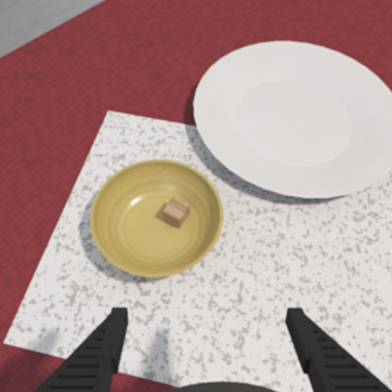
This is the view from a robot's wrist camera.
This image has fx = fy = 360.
Query: What distance is the point at (x=93, y=301) from the camera at, in cm? Format: JSON
Result: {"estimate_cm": 30.8}
Query: Can you measure the plate near (x=299, y=119) to the block near (x=176, y=212), in cm? Format: JSON
Result: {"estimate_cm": 19.1}
Query: nearer the camera? the plate near (x=299, y=119) or the bowl near (x=142, y=223)
Format: JSON
Result: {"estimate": "bowl"}
